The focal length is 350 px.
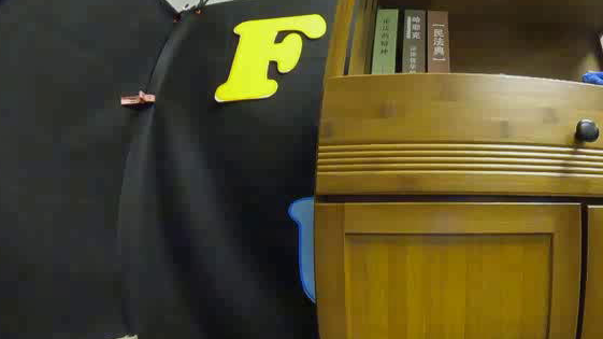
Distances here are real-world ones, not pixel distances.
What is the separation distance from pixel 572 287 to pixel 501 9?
2.488 ft

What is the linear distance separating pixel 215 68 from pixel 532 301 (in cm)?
99.0

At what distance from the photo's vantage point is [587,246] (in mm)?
262

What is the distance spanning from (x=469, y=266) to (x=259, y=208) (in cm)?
61.3

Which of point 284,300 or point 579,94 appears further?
point 284,300

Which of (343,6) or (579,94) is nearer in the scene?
(579,94)

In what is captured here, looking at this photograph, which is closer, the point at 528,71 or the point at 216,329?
the point at 528,71

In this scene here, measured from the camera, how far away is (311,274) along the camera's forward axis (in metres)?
0.78

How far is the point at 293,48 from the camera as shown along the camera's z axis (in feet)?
3.08

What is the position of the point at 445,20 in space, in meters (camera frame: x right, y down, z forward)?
(0.259, -0.362, 0.612)

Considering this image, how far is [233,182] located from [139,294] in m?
0.44

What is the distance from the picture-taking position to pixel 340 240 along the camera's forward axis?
34.6 cm

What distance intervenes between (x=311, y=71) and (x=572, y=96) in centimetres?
70.0

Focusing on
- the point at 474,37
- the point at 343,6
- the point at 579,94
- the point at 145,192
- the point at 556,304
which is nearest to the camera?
the point at 556,304

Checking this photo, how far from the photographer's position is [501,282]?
286 millimetres

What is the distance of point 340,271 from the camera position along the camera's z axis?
0.34 meters

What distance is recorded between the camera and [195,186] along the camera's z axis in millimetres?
895

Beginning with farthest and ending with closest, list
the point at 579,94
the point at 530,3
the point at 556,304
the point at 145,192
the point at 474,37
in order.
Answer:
1. the point at 145,192
2. the point at 474,37
3. the point at 530,3
4. the point at 579,94
5. the point at 556,304

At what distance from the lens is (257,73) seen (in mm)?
933

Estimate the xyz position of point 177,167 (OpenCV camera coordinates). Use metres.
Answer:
(-0.346, -0.019, 0.913)

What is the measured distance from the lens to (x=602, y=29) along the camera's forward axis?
1.917ft

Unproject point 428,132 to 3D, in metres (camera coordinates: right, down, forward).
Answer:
(0.128, -0.046, 0.339)

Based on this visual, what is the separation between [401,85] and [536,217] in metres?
0.22
